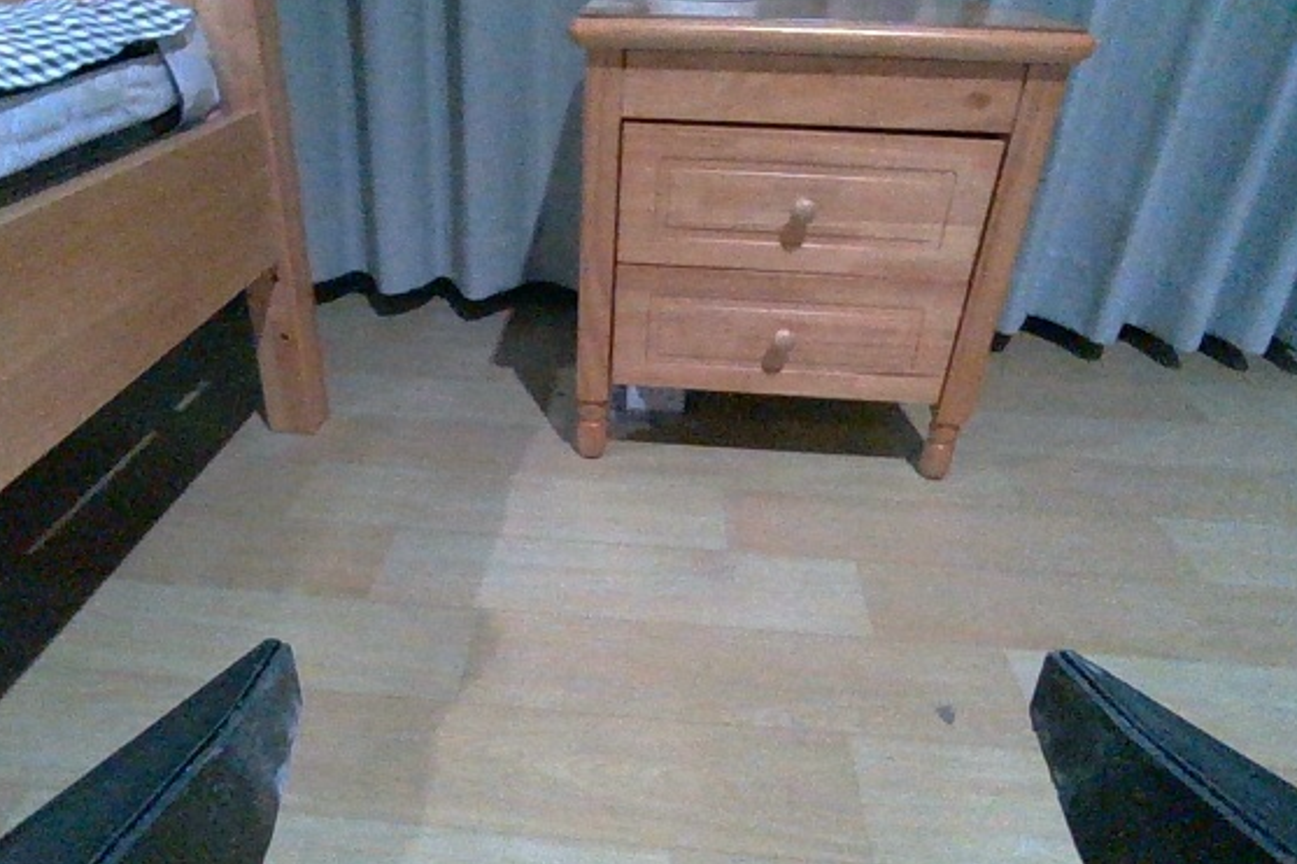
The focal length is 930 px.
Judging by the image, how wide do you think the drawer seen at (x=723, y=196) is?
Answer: approx. 5.3 inches
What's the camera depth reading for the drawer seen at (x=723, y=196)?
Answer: approx. 36.0 inches
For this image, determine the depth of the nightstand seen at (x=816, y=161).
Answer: approx. 35.1 inches
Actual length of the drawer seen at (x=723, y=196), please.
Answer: approx. 14.1 inches
